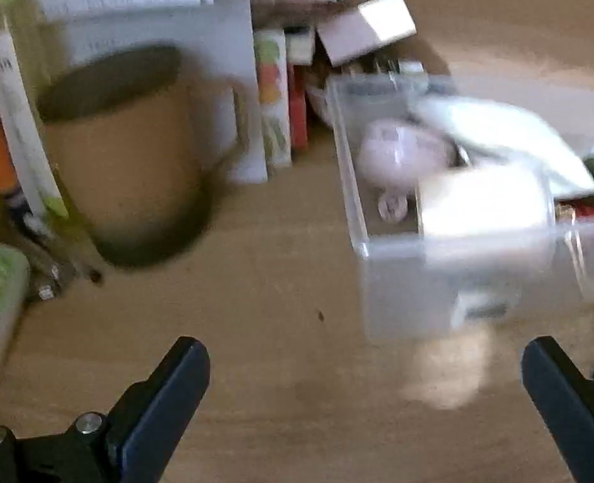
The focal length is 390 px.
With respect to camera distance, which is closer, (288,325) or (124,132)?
(124,132)

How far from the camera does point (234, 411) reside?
16.7 centimetres

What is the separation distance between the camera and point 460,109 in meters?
0.194

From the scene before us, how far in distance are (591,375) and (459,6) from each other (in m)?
0.336

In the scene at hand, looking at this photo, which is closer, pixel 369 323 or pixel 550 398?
pixel 550 398

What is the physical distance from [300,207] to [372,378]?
0.432 feet

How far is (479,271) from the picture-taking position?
0.479ft

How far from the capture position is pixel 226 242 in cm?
24.8

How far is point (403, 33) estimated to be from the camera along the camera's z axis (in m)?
0.259

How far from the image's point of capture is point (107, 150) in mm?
174

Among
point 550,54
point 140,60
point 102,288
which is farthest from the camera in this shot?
point 550,54

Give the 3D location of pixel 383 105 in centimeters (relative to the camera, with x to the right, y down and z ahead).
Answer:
(5.9, -9.6, 25.7)

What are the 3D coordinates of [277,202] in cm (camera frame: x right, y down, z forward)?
(-1.4, -2.7, 27.3)

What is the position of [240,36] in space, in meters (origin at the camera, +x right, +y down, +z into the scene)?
(-0.039, -0.123, 0.213)

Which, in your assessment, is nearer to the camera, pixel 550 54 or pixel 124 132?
pixel 124 132

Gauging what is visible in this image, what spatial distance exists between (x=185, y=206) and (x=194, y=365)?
140 millimetres

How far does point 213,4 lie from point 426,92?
15.3 cm

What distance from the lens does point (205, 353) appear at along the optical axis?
0.109 m

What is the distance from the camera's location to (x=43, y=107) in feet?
0.543

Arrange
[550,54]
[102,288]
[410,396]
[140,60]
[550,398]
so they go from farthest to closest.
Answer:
[550,54] > [102,288] > [140,60] > [410,396] > [550,398]

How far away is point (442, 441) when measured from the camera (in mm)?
145

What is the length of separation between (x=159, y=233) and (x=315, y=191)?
0.379 feet

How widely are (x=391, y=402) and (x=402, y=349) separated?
0.096 feet
